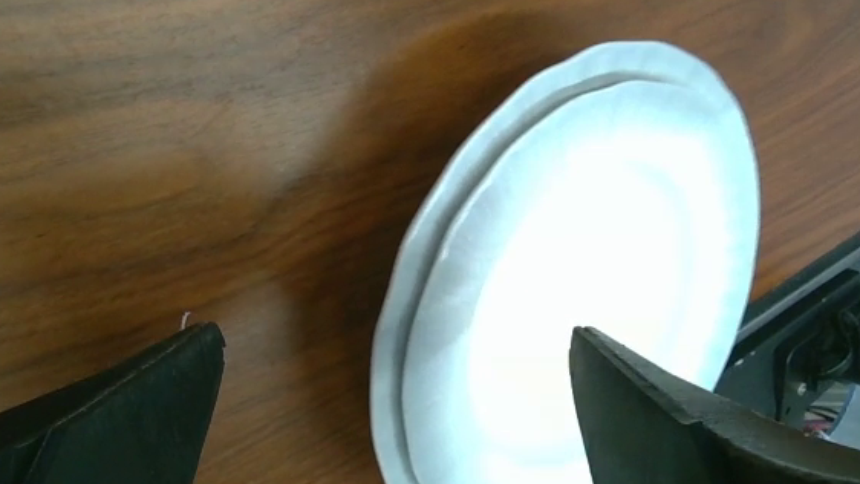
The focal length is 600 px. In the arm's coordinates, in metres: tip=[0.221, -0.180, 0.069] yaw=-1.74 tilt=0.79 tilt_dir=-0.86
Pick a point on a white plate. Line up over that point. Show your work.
White plate: at (620, 192)
Where the gripper would land: (302, 273)
Offset right in the image ≈ 0.120 m
Offset up in the image ≈ 0.020 m
Image right, in the arm's axes = (cos(yaw), sin(yaw)) = (cos(-1.74), sin(-1.74)) = (-0.168, -0.986)
Image up, in the arm's axes = (-sin(yaw), cos(yaw)) = (0.986, -0.168)
Move = offset right × image right + offset up × image up = 0.120 × (-0.168, -0.986) + 0.020 × (0.986, -0.168) = (0.000, -0.122) m
New position = tip + move = (0.221, -0.180) + (0.000, -0.122) = (0.221, -0.302) m
Length of the move = √(0.000² + (-0.122)²) = 0.122 m
Lined up before the move (within 0.02 m)? 0.122 ≥ 0.02, so no
